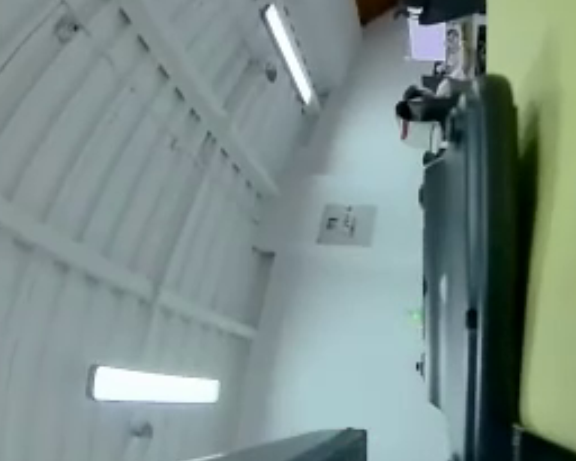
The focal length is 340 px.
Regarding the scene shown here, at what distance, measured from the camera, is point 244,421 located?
128.19 inches

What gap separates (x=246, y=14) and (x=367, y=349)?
352.5 centimetres

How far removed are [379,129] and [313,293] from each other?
82.90 inches

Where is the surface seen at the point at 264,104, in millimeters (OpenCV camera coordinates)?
(-312, -1400, 3972)

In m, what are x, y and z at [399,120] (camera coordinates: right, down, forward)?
(0.754, -0.820, 2.364)

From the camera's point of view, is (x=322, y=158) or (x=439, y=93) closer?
(x=439, y=93)

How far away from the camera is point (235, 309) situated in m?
3.71

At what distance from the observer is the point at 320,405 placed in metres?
2.98

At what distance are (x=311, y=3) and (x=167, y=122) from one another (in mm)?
2348

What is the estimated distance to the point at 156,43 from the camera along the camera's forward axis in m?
2.47

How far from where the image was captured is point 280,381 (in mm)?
3255

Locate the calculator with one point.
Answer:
[480,270]

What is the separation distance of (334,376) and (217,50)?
10.378 ft

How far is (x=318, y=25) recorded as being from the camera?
13.286ft

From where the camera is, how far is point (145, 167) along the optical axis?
266.4 centimetres

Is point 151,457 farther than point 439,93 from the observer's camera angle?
Yes

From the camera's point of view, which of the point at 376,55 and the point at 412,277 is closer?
the point at 412,277

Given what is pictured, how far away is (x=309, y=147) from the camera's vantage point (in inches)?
171.99
